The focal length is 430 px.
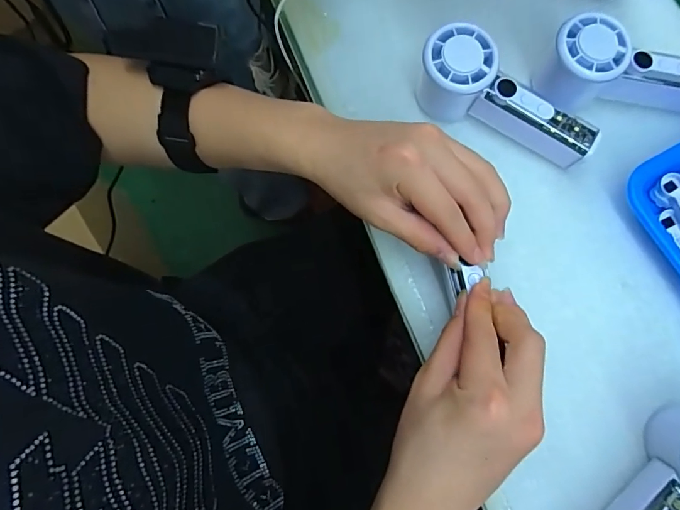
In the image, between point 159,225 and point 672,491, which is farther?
point 159,225

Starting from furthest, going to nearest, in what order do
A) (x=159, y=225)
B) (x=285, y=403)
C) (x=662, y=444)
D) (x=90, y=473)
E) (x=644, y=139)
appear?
(x=159, y=225), (x=285, y=403), (x=644, y=139), (x=662, y=444), (x=90, y=473)

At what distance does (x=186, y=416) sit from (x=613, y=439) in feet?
1.046

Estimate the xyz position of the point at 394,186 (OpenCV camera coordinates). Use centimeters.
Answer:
(3.6, -4.4, 27.0)

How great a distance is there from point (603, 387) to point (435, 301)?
146 millimetres

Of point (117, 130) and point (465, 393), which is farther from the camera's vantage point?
point (117, 130)

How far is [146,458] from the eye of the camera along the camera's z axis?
26.7 centimetres

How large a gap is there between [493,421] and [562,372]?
0.143 metres

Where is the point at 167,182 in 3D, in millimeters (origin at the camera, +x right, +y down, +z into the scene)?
(-433, -186, 1146)

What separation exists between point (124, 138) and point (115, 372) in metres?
0.171

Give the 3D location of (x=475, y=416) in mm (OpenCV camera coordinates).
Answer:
(73, 86, 225)

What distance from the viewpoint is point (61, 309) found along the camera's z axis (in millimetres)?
271

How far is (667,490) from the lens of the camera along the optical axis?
26.6cm

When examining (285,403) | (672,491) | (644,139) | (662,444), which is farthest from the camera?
(285,403)

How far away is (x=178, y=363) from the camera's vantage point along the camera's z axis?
0.353 m

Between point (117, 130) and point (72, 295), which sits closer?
point (72, 295)

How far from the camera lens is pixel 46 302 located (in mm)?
263

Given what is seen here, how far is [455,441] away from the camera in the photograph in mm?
232

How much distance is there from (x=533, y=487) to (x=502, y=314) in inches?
5.76

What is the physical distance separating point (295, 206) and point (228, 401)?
671 millimetres

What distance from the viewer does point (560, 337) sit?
0.330 m

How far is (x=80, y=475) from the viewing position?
22.7 cm

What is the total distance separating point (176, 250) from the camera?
1279mm
